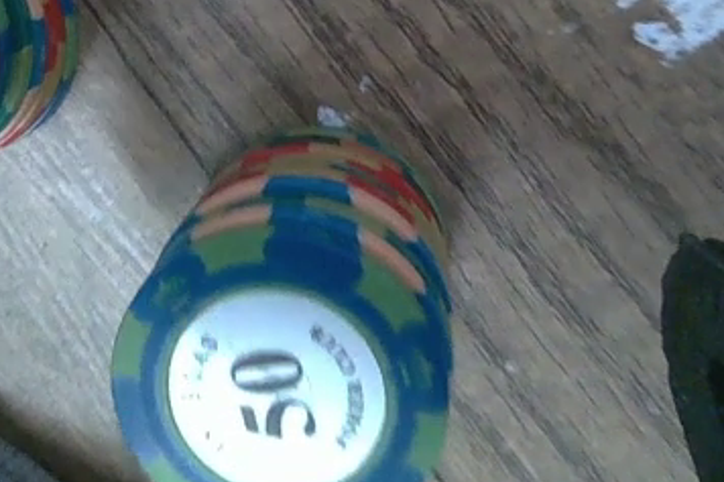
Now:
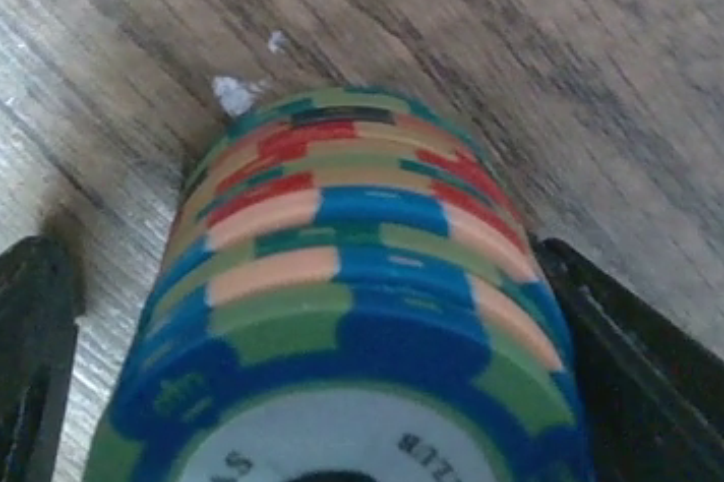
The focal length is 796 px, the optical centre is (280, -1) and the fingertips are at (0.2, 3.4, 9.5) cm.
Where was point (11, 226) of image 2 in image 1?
[161, 207]
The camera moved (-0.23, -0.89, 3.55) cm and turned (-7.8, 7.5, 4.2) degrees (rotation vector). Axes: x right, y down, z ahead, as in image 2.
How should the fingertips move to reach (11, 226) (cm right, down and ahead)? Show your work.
In image 1: (161, 207)
Lens distortion: small
With the camera's turn undone = (161, 207) rotated by (7.8, -7.5, -4.2) degrees = (68, 110)
Parallax in y = 110 − 226 = -116 px
Pixels from centre = 110 − (-1) = 111 px
Depth = (focal length × move down − pixels from centre × move ahead) / parallax = (796 × (-0.89) − 111 × 3.55) / (-116) = (-708.44 − 394.05) / (-116) = -1102.49 / (-116) = 9.5 cm
Right of the camera = (x − centre x) × depth / focal length = (11 − 280) × 9.5 / 796 = -3.2 cm
Down from the camera = (y − centre y) × depth / focal length = (226 − (-1)) × 9.5 / 796 = 2.7 cm
Offset = (right, down, depth) − fingertips = (-3.2, 2.7, 9.5) − (0.2, 3.4, 9.5) = (-3.4, -0.7, 0.0) cm
Between the fingers? maybe
